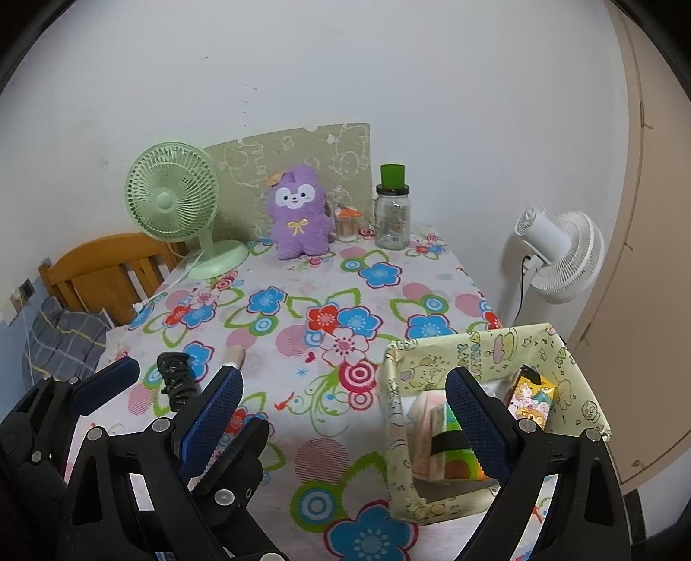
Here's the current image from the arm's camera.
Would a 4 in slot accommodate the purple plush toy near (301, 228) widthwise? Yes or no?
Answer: No
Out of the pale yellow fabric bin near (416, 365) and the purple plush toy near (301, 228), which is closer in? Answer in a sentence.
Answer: Comparing the pale yellow fabric bin near (416, 365) with the purple plush toy near (301, 228), the nearer to the camera is the pale yellow fabric bin.
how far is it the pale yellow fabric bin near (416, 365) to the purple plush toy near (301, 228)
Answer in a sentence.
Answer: The actual distance between the pale yellow fabric bin near (416, 365) and the purple plush toy near (301, 228) is close to 16.3 in.
